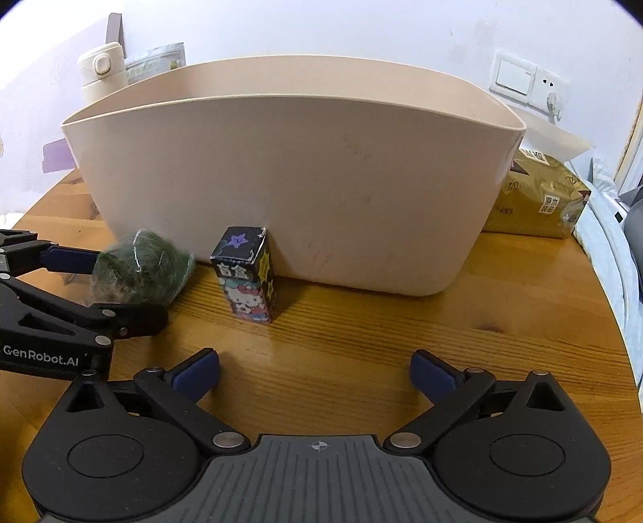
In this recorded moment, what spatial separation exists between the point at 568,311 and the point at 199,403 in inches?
10.53

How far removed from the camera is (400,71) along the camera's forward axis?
224 mm

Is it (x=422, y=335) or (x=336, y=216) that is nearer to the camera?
(x=336, y=216)

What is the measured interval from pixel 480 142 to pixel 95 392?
156 mm

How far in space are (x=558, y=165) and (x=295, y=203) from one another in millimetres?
270

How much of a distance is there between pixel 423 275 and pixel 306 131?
0.10 meters

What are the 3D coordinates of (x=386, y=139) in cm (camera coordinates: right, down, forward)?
(2.6, -5.4, 10.1)

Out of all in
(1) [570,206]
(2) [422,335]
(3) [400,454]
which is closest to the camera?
(3) [400,454]

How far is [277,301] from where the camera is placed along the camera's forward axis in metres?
0.18

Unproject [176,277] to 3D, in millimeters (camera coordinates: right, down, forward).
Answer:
(-88, -4, 174)

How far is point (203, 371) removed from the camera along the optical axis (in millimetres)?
113

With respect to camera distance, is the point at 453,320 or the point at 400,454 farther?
the point at 453,320

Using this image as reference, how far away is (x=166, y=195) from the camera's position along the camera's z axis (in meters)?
0.14

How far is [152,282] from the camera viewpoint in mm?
161

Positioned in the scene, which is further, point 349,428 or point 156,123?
point 349,428

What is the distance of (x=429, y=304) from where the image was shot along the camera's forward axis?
18.2 centimetres

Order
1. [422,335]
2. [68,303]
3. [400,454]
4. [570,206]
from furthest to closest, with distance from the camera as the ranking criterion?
[570,206] → [422,335] → [68,303] → [400,454]

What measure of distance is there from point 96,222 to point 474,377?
333 millimetres

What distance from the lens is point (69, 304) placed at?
4.05 inches

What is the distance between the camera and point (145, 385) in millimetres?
74

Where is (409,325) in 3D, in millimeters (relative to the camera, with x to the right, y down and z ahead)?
(55, 25, 172)

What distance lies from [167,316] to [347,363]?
0.11 meters

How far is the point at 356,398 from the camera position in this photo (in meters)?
0.14
